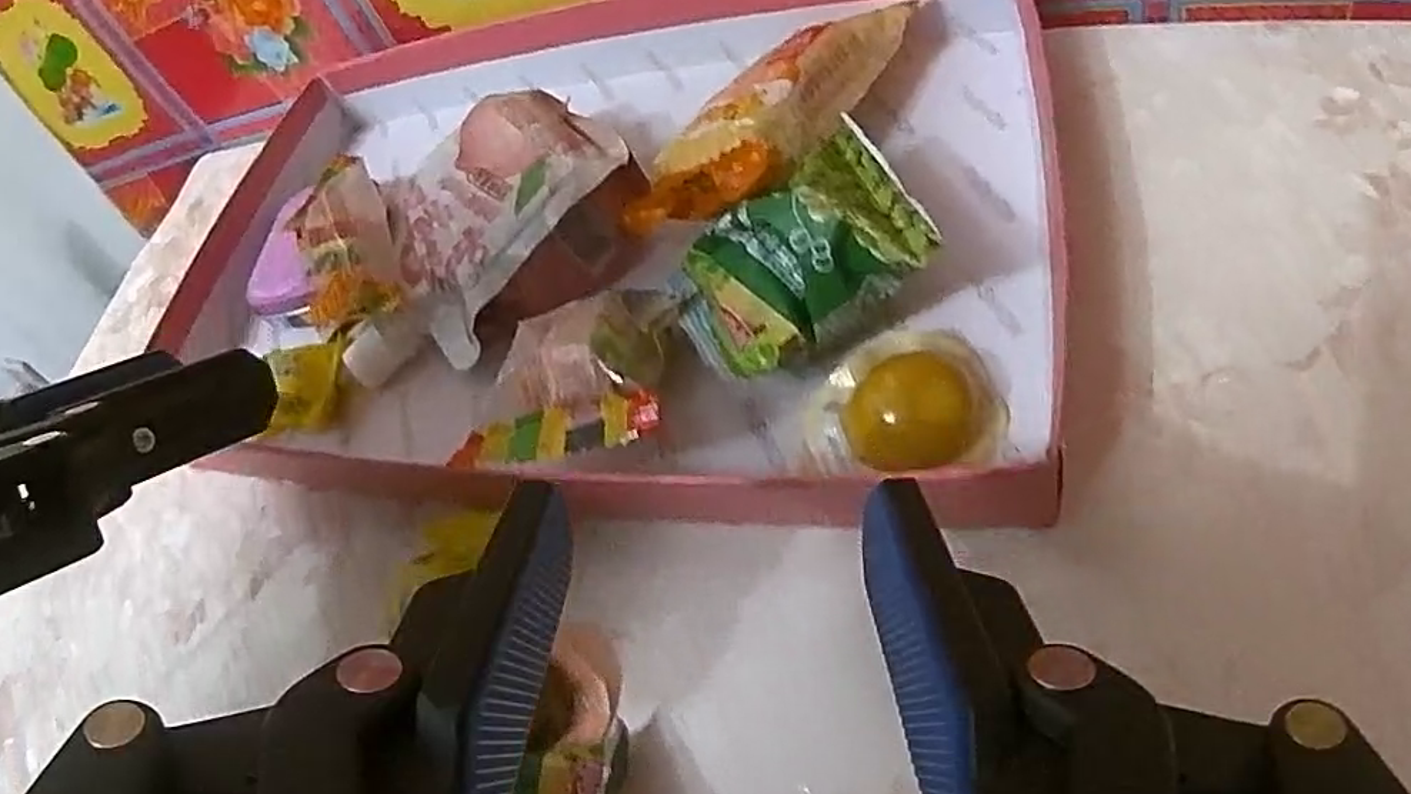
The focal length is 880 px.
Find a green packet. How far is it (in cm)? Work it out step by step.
Location: (803, 262)
Opposite edges: (695, 344), (901, 184)
Size in pixels = √((901 - 695)² + (344 - 184)²) = 261 px
True size ≈ 5.9 cm
Depth = focal length · true size / size in pixels = 880 · 5.9 / 261 = 19.9 cm
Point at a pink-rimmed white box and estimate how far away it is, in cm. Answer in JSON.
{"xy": [961, 106], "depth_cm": 24.7}
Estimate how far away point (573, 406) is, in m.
0.183
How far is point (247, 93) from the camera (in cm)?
37.0
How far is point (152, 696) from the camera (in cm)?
20.2
